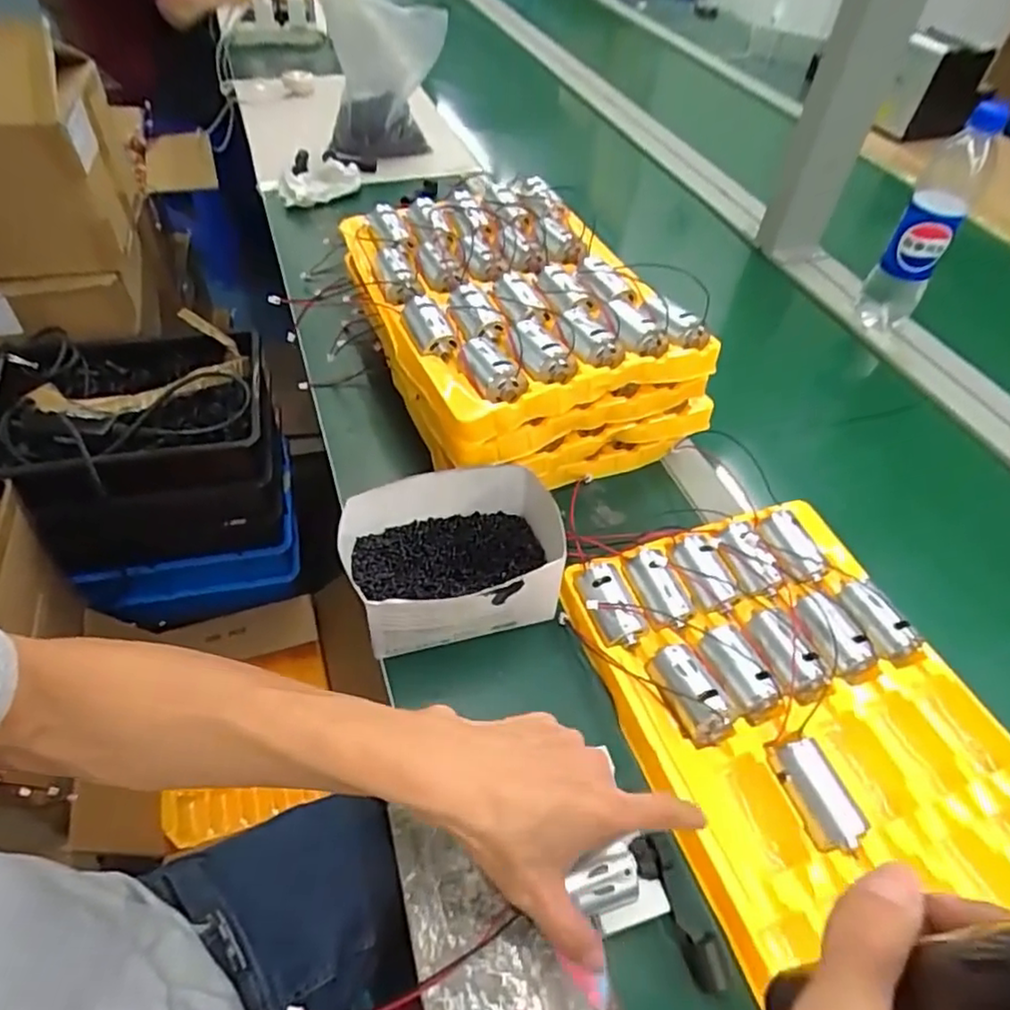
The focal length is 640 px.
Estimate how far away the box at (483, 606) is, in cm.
47.5
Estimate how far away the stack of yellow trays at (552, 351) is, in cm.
60.8
